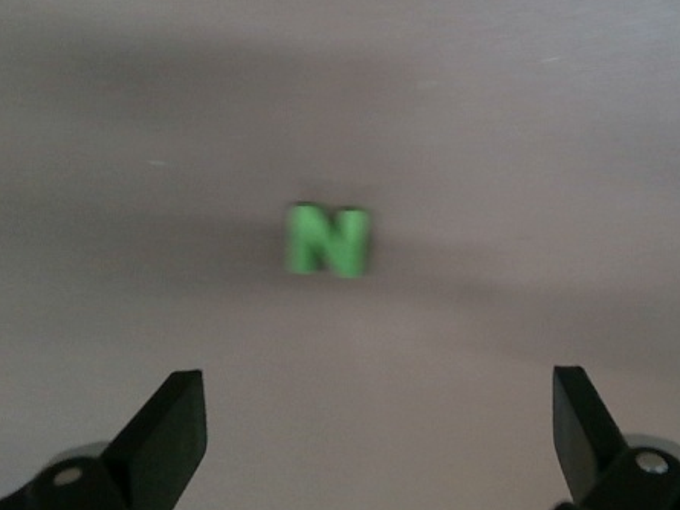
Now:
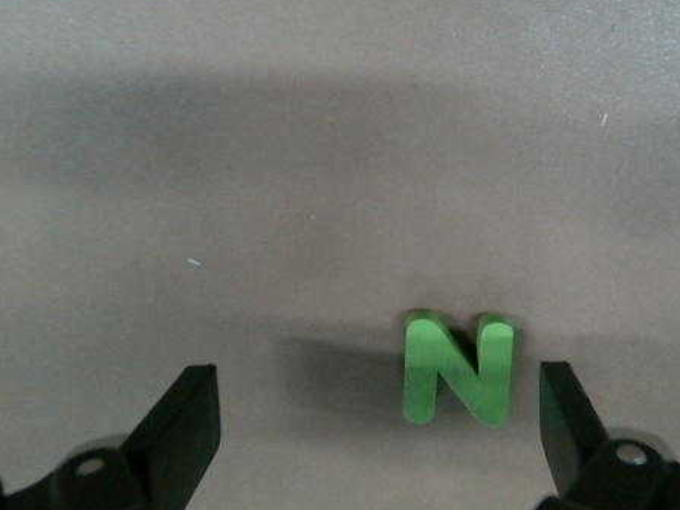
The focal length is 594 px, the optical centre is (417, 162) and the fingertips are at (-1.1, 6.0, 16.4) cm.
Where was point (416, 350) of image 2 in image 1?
[298, 226]
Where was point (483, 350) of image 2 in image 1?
[345, 230]
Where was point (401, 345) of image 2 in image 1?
[290, 225]
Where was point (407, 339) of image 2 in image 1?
[292, 220]
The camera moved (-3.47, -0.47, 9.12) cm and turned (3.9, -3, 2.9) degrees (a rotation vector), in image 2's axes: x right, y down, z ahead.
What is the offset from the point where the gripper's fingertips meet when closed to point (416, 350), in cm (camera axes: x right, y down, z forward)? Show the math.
Match in image 1: (298, 226)
Lens distortion: small
Corrected for the turn = (298, 226) rotated by (-3.9, 3, -2.9) degrees = (333, 272)
Disparity in x = 333 - 416 = -83 px
Pixels from centre = 333 - 417 = -84 px
Depth = (focal length * move right - pixels from centre * move ahead) / disparity = (594 * (-3.47) - (-84) * 9.12) / (-83) = (-2061.18 - (-766.08)) / (-83) = -1295.1 / (-83) = 15.6 cm
Right of the camera = (x - centre x) * depth / focal length = (416 - 417) * 15.6 / 594 = 0.0 cm
Down from the camera = (y - centre y) * depth / focal length = (350 - 162) * 15.6 / 594 = 4.9 cm
Offset = (right, down, depth) - fingertips = (0.0, 4.9, 15.6) - (-1.1, 6.0, 16.4) = (1.1, -1.1, -0.8) cm
Between the fingers? maybe
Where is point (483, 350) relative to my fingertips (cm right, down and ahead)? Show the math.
Match in image 1: (345, 230)
Lens distortion: small
Corrected for the turn = (345, 230) rotated by (-3.9, 3, -2.9) degrees = (380, 274)
Disparity in x = 380 - 483 = -103 px
Pixels from centre = 380 - 417 = -37 px
Depth = (focal length * move right - pixels from centre * move ahead) / disparity = (594 * (-3.47) - (-37) * 9.12) / (-103) = (-2061.18 - (-337.44)) / (-103) = -1723.74 / (-103) = 16.7 cm
Right of the camera = (x - centre x) * depth / focal length = (483 - 417) * 16.7 / 594 = 1.9 cm
Down from the camera = (y - centre y) * depth / focal length = (350 - 162) * 16.7 / 594 = 5.3 cm
Offset = (right, down, depth) - fingertips = (1.9, 5.3, 16.7) - (-1.1, 6.0, 16.4) = (3.0, -0.7, 0.3) cm
Between the fingers? maybe
